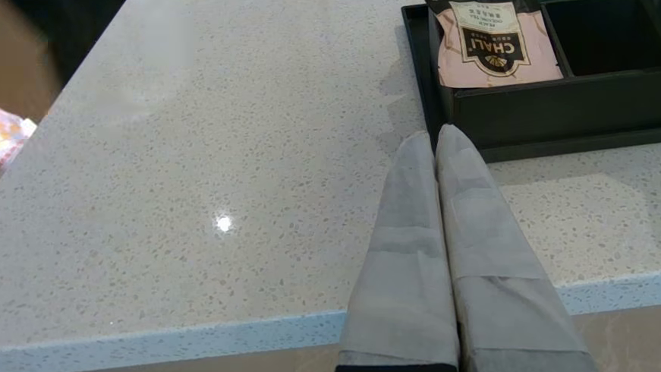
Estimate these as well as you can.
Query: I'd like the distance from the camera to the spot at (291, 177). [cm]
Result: 39.2 cm
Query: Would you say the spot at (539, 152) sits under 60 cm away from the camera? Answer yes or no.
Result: yes
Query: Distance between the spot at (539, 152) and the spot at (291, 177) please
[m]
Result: 0.191 m
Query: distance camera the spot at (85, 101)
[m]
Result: 0.516 m
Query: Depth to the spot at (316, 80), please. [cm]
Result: 48.2 cm
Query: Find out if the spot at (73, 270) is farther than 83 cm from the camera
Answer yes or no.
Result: no
